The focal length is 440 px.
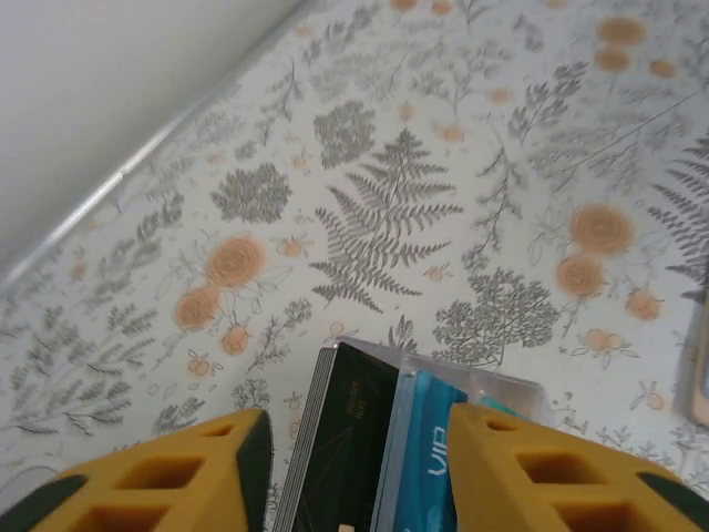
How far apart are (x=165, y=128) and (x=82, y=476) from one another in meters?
0.407

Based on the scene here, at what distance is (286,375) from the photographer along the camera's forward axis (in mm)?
267

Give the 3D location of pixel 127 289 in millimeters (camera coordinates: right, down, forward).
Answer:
(-157, 17, 306)

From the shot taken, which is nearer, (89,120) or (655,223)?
(655,223)

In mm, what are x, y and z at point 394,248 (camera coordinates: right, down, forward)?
(31, -12, 301)

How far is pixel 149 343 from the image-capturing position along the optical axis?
285mm

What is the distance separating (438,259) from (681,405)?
0.157 meters

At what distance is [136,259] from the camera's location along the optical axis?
0.317 meters

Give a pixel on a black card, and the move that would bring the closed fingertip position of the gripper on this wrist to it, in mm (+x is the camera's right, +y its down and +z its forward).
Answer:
[349,431], offset (-2, 38, 98)

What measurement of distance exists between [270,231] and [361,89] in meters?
0.159

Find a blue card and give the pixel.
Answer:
(427, 443)

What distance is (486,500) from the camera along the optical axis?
6.3cm

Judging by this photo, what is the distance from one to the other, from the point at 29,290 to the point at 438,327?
11.48 inches

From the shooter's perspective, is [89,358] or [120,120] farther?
[120,120]

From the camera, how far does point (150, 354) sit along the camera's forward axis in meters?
0.282

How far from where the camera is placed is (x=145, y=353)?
0.926ft

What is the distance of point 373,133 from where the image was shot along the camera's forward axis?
1.161ft

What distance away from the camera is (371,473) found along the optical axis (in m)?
0.191
